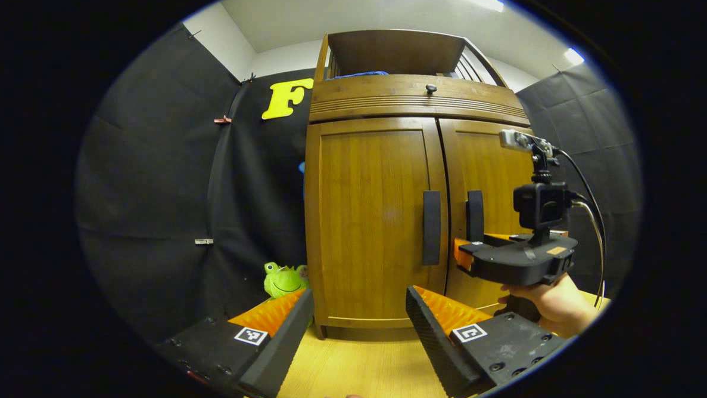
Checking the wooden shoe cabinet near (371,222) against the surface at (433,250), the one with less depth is the surface at (433,250).
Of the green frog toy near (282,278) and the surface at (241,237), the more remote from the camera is the surface at (241,237).
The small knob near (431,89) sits 0.352 m from the camera.
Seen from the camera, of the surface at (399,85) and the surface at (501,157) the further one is the surface at (399,85).
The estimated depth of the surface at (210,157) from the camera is 0.774 m.
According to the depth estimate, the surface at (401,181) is 0.368 m from the camera.
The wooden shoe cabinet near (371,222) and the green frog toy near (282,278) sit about 0.333 m from each other.
